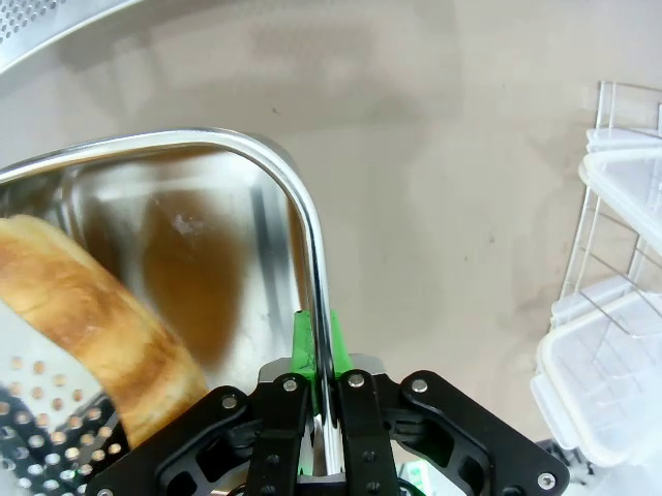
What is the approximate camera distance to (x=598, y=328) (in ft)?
1.044

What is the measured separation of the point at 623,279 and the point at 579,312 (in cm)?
8.6

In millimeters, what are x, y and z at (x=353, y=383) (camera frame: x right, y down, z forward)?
(6, 37, 106)

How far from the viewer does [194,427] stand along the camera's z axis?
87 millimetres

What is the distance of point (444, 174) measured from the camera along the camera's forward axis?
0.879ft

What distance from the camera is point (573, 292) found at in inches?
12.32

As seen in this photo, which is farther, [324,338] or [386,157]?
[386,157]

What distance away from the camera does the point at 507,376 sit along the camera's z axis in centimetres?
35.9

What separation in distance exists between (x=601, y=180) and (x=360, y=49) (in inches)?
7.07

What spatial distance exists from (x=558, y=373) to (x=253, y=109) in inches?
11.98

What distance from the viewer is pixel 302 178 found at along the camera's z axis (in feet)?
0.874

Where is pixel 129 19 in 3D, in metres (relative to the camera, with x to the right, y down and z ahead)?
(-0.147, -0.173, 0.208)

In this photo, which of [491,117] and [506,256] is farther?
[506,256]

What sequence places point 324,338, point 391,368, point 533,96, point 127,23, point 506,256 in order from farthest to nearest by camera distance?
point 391,368
point 506,256
point 533,96
point 127,23
point 324,338

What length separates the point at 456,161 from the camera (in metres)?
0.264

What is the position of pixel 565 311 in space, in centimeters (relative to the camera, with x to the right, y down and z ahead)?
(20.8, 5.0, 28.8)

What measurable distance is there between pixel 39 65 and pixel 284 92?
0.215 meters

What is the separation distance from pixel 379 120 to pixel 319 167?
0.179ft

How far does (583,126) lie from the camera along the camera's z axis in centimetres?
25.1

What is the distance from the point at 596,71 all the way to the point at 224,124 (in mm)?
302

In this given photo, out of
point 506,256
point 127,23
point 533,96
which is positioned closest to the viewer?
point 127,23

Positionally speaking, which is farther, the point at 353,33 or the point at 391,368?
the point at 391,368

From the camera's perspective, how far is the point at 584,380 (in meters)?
0.284
